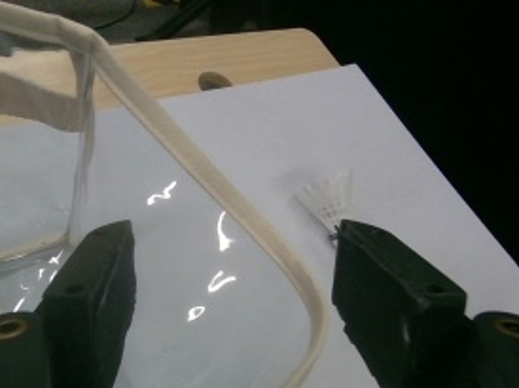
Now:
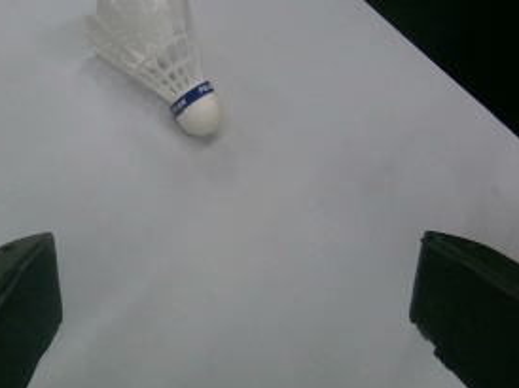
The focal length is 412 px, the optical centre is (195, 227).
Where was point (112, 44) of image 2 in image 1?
[310, 199]
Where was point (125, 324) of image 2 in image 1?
[303, 340]
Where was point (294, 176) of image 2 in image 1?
hidden
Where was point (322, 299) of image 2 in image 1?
hidden
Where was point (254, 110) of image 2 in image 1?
hidden
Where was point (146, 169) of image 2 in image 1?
[314, 264]
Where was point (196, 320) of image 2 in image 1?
[333, 346]
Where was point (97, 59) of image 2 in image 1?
[295, 199]
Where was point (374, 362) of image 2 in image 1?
out of view
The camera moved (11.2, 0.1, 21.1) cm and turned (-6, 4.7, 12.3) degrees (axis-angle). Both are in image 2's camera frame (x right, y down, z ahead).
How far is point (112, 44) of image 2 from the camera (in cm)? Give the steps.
Same point in image 1: (310, 199)
Lens distortion: small
Corrected for the turn = (310, 199) rotated by (6, -4.7, -12.3) degrees = (263, 136)
Shift in x = 263 − 112 = 151 px
Pixels from centre = 263 − 195 = 68 px
Depth = (focal length × move right − pixels from centre × move ahead) / shift = (412 × 11.2 − 68 × 21.1) / 151 = (4614.4 − 1434.8) / 151 = 3179.6 / 151 = 21.1 cm
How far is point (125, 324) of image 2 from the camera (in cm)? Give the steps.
Same point in image 1: (303, 340)
Lens distortion: small
Corrected for the turn = (303, 340) rotated by (6, -4.7, -12.3) degrees = (282, 272)
Shift in x = 282 − 125 = 157 px
Pixels from centre = 282 − 195 = 87 px
Depth = (focal length × move right − pixels from centre × move ahead) / shift = (412 × 11.2 − 87 × 21.1) / 157 = (4614.4 − 1835.7) / 157 = 2778.7 / 157 = 17.7 cm
